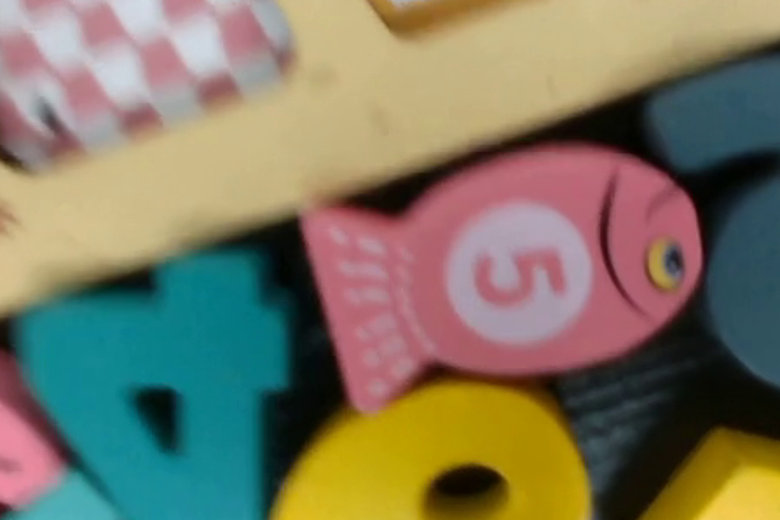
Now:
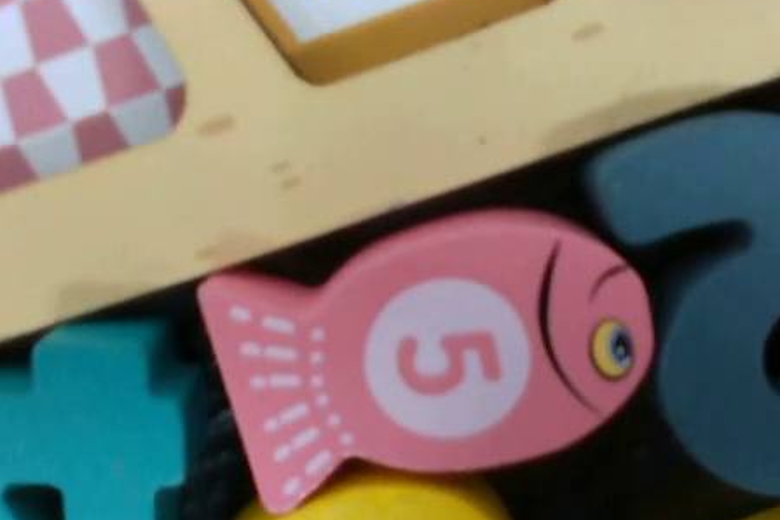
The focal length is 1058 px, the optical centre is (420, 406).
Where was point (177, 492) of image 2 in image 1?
[276, 397]
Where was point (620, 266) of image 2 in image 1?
[673, 190]
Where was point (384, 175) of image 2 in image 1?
[464, 113]
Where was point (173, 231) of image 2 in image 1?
[278, 164]
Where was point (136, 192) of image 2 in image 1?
[247, 130]
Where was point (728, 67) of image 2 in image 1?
[768, 14]
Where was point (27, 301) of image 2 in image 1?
[149, 226]
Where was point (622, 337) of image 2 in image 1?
[674, 253]
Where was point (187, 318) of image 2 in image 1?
[287, 248]
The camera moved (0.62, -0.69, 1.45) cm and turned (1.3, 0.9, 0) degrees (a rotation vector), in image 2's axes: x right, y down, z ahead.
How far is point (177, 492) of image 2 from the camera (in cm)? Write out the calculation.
In image 1: (276, 397)
Lens distortion: small
With the camera's turn undone = (276, 397) rotated by (-1.3, -0.9, 0) degrees = (259, 421)
Shift in x = 259 - 177 = 82 px
Pixels from centre = 259 - 420 = -161 px
Depth = (focal length × move right - pixels from centre × move ahead) / shift = (1058 × 0.62 - (-161) × 1.45) / 82 = (655.96 - (-233.45)) / 82 = 889.41 / 82 = 10.8 cm
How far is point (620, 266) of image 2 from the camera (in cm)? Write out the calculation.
In image 1: (673, 190)
Lens distortion: small
With the camera's turn undone = (673, 190) rotated by (-1.3, -0.9, 0) degrees = (654, 216)
Shift in y = 216 - 266 = -50 px
Pixels from centre = 216 - 406 = -190 px
Depth = (focal length × move down - pixels from centre × move ahead) / shift = (1058 × (-0.69) - (-190) × 1.45) / (-50) = (-730.02 - (-275.5)) / (-50) = -454.52 / (-50) = 9.1 cm
